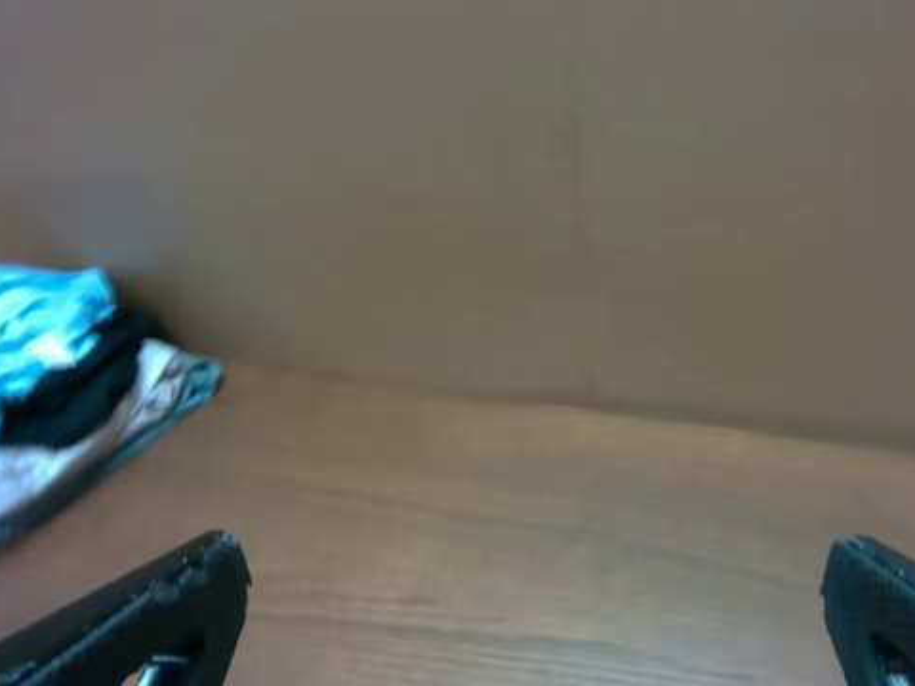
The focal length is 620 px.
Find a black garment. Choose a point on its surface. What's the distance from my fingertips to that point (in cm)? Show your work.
Where the fingertips would meet: at (532, 567), depth ~ 9.5 cm
Black garment: at (58, 416), depth ~ 62.4 cm
Ahead = object depth - fingertip depth = 62.4 - 9.5 = 52.9 cm
Right of the fingertips ~ -48.5 cm
Down from the fingertips ~ 4.3 cm
Total distance = sqrt(ahead**2 + right**2 + down**2) = sqrt(52.9**2 + (-48.5)**2 + 4.3**2) = 71.9 cm
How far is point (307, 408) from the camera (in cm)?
73.5
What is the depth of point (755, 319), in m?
0.579
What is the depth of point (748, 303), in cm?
57.0
